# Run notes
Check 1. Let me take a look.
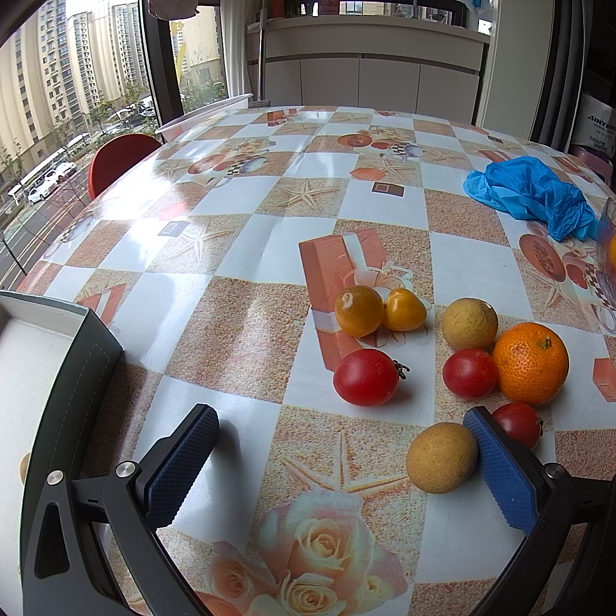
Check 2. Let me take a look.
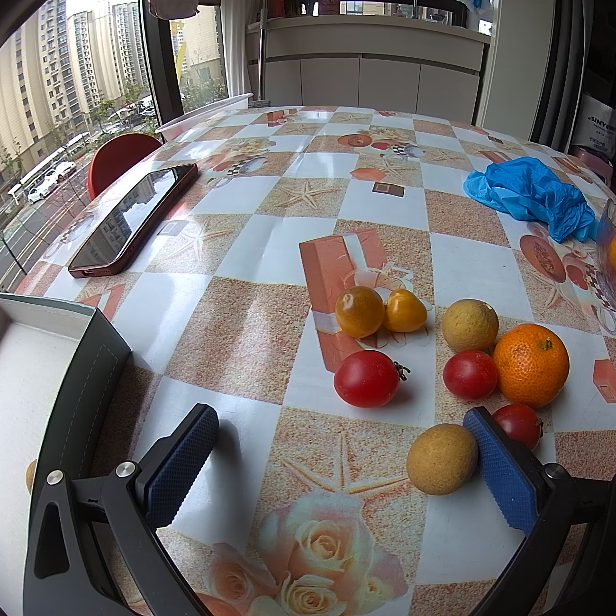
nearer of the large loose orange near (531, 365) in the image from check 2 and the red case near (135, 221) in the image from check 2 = large loose orange
